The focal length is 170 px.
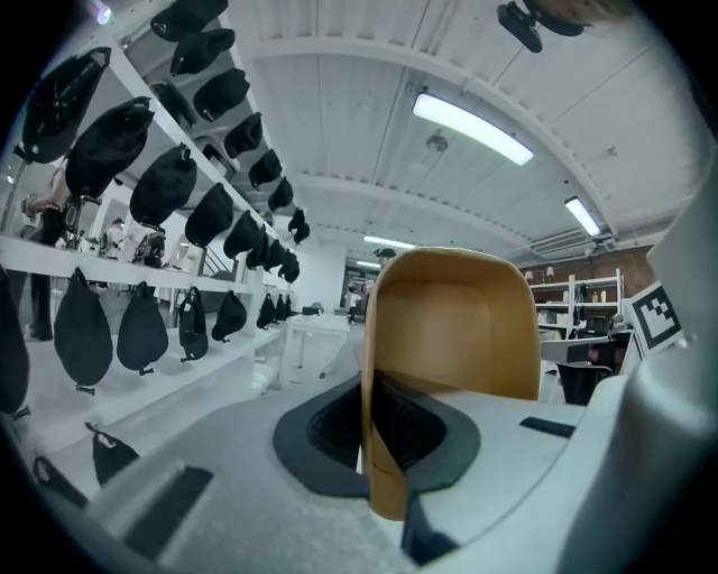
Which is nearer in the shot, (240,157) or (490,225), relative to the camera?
(240,157)

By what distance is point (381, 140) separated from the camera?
1577 mm

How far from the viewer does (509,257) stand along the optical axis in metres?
3.683

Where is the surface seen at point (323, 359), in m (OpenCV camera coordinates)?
(-0.662, 1.176, 2.607)

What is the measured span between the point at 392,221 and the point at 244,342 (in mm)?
3388

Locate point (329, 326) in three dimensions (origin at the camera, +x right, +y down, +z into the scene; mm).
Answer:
(-321, 362, 1516)

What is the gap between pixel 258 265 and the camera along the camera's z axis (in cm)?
90.4

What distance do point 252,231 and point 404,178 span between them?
224.7cm

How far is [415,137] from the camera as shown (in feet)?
4.766

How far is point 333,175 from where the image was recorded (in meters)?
2.288

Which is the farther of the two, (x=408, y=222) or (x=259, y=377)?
(x=408, y=222)

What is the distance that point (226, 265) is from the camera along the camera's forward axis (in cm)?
395.0

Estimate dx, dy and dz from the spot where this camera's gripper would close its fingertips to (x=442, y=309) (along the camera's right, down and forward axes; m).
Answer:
(0.060, -0.034, 0.030)

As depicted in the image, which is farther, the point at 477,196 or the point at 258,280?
the point at 477,196

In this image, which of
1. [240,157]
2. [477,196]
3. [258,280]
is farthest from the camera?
[477,196]

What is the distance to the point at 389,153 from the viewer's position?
5.743 feet

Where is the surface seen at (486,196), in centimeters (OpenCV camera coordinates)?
(186.6, -139.3, 208.8)

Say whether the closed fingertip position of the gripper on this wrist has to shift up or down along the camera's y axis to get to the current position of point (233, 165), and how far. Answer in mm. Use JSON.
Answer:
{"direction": "up", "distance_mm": 665}

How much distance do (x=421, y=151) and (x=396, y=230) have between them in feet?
7.389

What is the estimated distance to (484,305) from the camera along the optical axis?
0.137m

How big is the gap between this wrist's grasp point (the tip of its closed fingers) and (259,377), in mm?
1731

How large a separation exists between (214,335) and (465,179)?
2.966 metres

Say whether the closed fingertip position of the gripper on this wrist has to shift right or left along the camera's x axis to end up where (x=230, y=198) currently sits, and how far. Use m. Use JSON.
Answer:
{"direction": "left", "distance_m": 0.517}

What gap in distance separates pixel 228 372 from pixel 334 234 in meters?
3.790

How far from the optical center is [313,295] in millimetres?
4718

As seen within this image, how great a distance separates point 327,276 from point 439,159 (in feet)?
12.525

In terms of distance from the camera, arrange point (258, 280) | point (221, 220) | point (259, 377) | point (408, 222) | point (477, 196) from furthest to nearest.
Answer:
1. point (408, 222)
2. point (477, 196)
3. point (258, 280)
4. point (259, 377)
5. point (221, 220)
